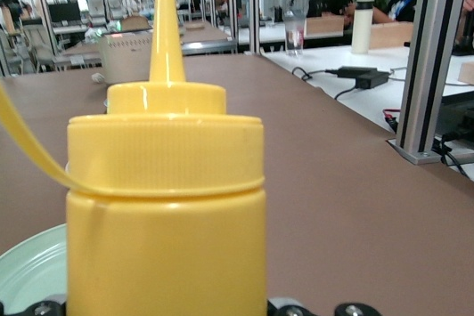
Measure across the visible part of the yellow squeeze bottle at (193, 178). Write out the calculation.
True size ≈ 4.9 cm
Edge pixels: (77, 178), (263, 178)
Apparent size = 263 - 77 = 186 px
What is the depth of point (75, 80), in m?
1.365
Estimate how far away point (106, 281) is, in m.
0.082
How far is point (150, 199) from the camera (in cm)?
8.0
